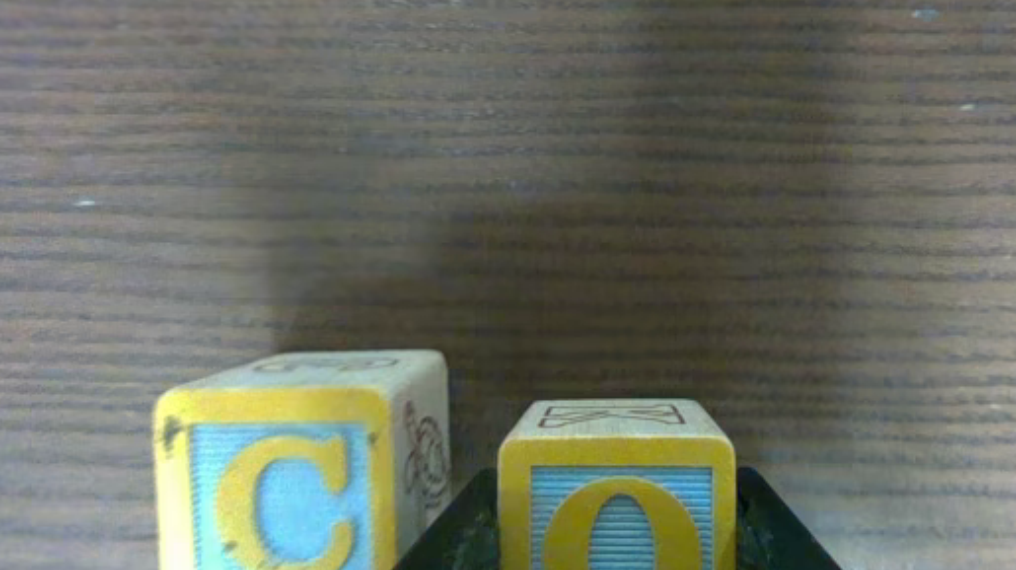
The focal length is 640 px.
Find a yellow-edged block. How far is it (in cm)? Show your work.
Location: (614, 466)
Endpoints: (500, 518), (734, 518)
Size in pixels = 734 - 500 = 234 px
Real size ≈ 2.8 cm
Depth = focal length · real size / size in pixels = 640 · 2.8 / 234 = 7.7 cm
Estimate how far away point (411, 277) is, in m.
0.108
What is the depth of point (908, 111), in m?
0.108
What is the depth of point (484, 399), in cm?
11.0
